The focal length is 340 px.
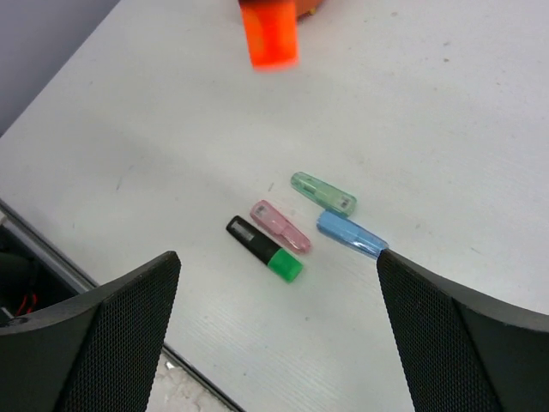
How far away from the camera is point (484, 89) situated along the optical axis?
0.414 metres

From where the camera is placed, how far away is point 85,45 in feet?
1.938

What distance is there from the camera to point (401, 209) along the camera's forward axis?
0.386m

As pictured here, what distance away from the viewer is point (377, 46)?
46.7 cm

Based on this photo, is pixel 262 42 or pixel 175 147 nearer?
pixel 262 42

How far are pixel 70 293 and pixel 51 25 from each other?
1.564 ft

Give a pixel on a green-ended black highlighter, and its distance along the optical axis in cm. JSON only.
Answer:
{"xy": [265, 248], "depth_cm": 38.6}

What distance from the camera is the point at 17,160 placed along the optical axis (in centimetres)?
53.3

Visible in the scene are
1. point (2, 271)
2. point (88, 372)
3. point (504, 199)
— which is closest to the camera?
point (88, 372)

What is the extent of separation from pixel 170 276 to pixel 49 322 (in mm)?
65

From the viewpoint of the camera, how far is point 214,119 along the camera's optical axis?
1.574ft

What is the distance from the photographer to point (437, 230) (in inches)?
14.60

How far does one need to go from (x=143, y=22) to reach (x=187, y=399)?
23.18 inches

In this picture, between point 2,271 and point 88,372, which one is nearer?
point 88,372

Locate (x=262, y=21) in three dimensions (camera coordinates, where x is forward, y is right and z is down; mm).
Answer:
(179, -10, -102)

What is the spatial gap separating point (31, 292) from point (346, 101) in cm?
47.5

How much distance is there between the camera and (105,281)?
43.0 centimetres

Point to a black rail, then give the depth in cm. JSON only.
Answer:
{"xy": [61, 257], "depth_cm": 45.5}

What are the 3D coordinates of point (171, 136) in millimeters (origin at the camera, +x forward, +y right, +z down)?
(485, -158, -109)
